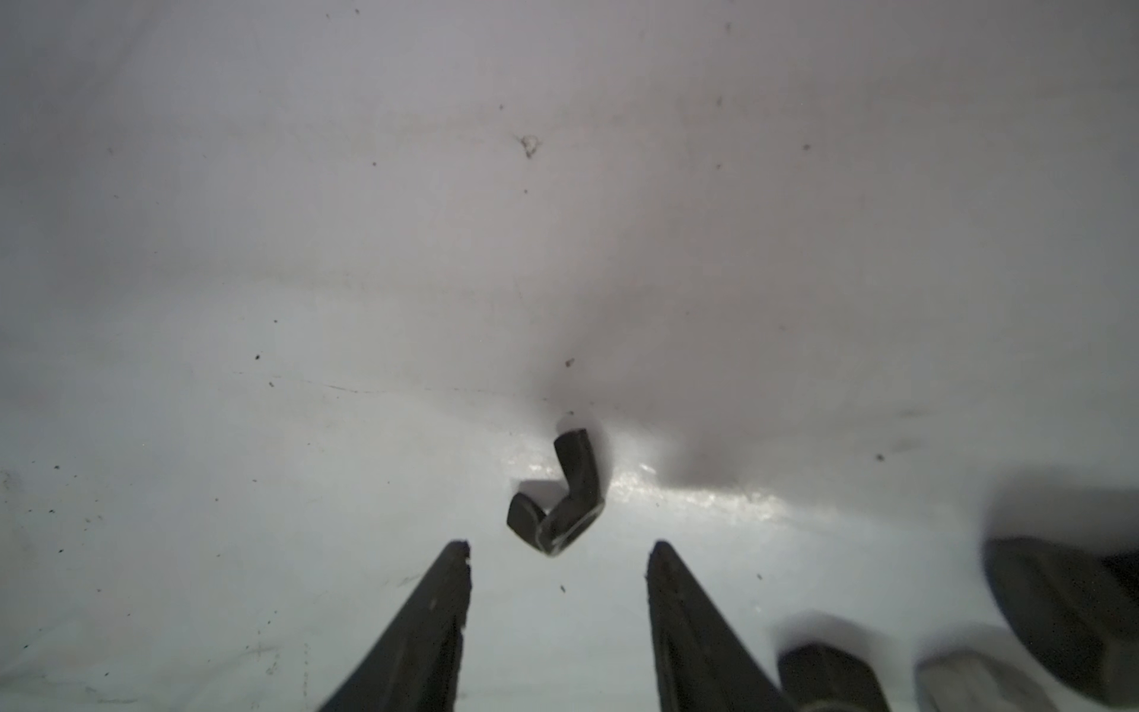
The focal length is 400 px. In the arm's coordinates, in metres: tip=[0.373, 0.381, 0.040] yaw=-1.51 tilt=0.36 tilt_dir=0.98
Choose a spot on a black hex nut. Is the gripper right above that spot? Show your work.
Black hex nut: at (828, 680)
Spot straight below the gripper: (575, 530)
Gap right in the picture ≈ 0.065 m
Gap up in the picture ≈ -0.029 m
Picture right, in the arm's axes = (cos(yaw), sin(yaw)) = (cos(-1.51), sin(-1.51)) = (0.061, -0.998)
Picture up, in the arm's axes = (-sin(yaw), cos(yaw)) = (0.998, 0.061)
Move = gap right × picture right + gap up × picture up = 0.065 × (0.061, -0.998) + (-0.029) × (0.998, 0.061) = (-0.025, -0.067) m
Target = tip + move = (0.373, 0.381) + (-0.025, -0.067) = (0.348, 0.314) m
Distance to move = √((-0.025)² + (-0.067)²) = 0.072 m
Lined up (within 0.02 m)? 0.072 ≥ 0.02, so no
